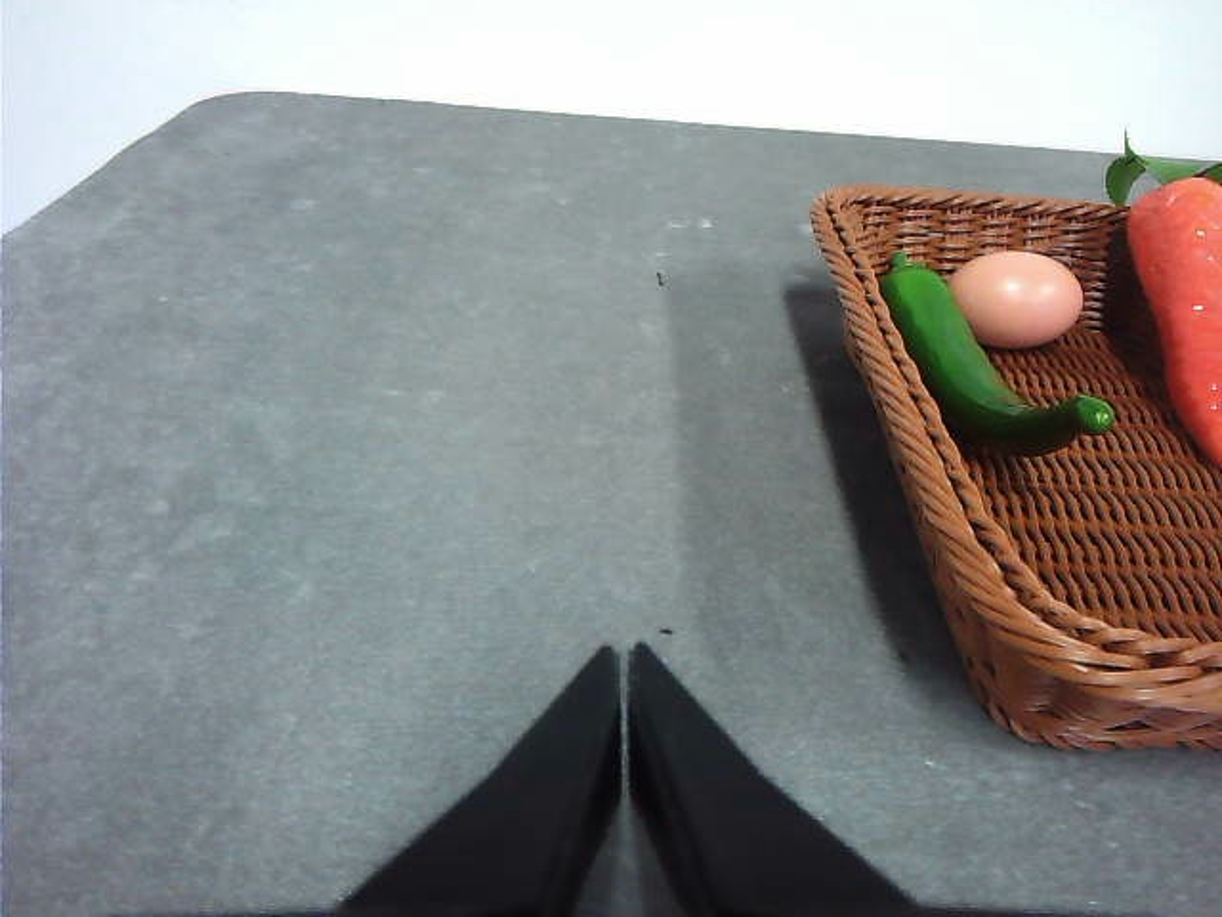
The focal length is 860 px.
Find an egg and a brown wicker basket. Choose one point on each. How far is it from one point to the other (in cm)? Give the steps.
Egg: at (1020, 297), depth ≈ 37.8 cm
Brown wicker basket: at (1075, 558), depth ≈ 29.0 cm
Offset across the image ≈ 10.6 cm
Depth offset = 37.8 - 29.0 = 8.8 cm
Distance = √(offset across the image² + depth offset²) = √(10.6² + 8.8²) = 13.8 cm
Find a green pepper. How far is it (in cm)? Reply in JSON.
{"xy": [982, 409], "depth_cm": 32.6}
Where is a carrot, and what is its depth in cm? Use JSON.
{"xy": [1177, 218], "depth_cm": 37.2}
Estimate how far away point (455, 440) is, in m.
0.335
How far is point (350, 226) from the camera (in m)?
0.482
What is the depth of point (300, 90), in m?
0.668
